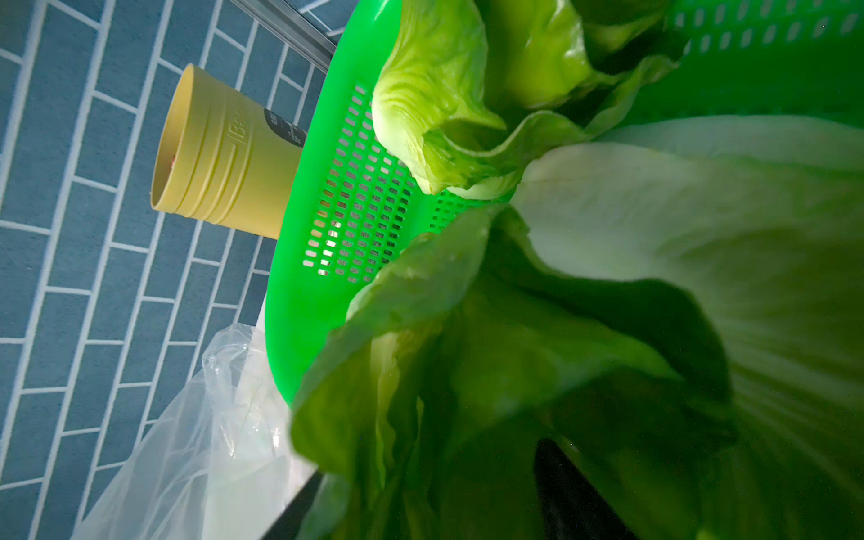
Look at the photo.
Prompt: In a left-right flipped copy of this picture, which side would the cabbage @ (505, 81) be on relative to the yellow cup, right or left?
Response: Left

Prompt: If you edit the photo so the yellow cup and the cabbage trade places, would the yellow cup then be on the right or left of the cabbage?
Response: Right

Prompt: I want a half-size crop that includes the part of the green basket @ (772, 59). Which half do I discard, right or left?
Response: Left

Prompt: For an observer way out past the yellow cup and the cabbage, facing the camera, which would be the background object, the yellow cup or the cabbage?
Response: The cabbage

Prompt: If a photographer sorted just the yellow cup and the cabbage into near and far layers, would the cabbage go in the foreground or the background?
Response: The foreground

